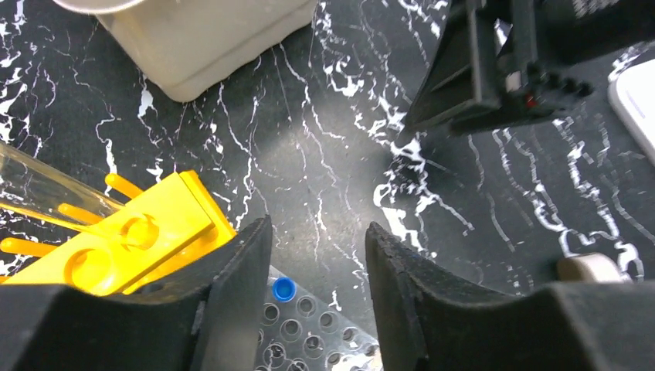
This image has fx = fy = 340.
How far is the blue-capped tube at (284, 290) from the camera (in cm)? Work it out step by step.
Actual span ≈ 1.9 cm
Endpoints: (284, 277), (284, 301)
Span in pixels = 301 - 277 = 24 px
Distance = focal length × actual span / span in pixels = 340 × 1.9 / 24 = 26.9 cm
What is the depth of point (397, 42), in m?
0.345
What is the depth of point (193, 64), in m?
0.260
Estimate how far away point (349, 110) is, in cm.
31.7
